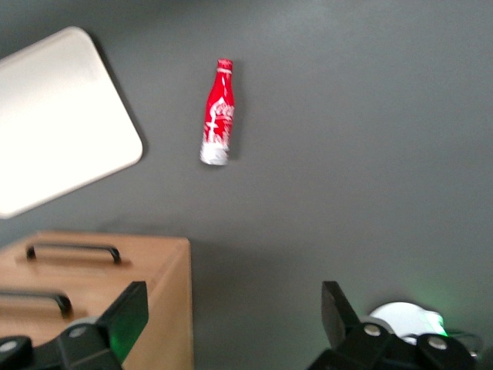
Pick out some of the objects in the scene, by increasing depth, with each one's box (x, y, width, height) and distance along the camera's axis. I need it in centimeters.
- wooden drawer box: [0, 231, 193, 139]; 48.2 cm
- red coca-cola bottle: [200, 59, 34, 106]; 52.5 cm
- white rectangular tray: [0, 27, 143, 191]; 58.1 cm

